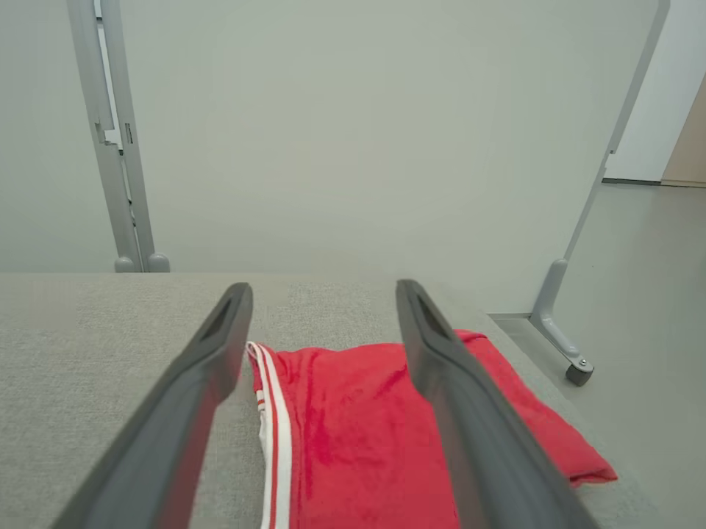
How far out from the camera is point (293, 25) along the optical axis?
59.3cm

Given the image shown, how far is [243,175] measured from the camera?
0.690 metres

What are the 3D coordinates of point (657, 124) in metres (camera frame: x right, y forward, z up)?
(2.539, 3.239, 1.175)

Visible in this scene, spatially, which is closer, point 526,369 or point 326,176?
point 526,369

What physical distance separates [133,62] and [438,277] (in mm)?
757

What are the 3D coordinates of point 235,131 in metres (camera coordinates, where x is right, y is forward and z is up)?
(-0.216, 0.649, 0.246)

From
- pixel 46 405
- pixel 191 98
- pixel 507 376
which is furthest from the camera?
pixel 191 98

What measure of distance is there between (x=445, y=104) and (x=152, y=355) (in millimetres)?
661

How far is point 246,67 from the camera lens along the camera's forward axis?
0.607m

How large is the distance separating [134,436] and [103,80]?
72.1 centimetres

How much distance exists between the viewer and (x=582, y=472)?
232 millimetres

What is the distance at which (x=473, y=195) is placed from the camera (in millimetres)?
810

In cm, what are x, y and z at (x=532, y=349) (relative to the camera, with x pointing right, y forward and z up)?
(45.7, 98.1, -21.8)

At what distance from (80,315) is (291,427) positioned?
0.251m

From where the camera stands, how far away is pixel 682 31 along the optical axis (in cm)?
286.2

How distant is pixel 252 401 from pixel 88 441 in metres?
0.109

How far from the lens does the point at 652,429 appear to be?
2.544ft

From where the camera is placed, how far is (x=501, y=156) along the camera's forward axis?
77.9cm

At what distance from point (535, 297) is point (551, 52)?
1.857 feet

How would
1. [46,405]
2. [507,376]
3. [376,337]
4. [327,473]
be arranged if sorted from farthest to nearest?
[376,337]
[507,376]
[46,405]
[327,473]

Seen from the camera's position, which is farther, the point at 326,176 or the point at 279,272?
the point at 279,272

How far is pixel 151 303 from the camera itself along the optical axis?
0.357 meters

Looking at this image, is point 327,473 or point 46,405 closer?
point 327,473
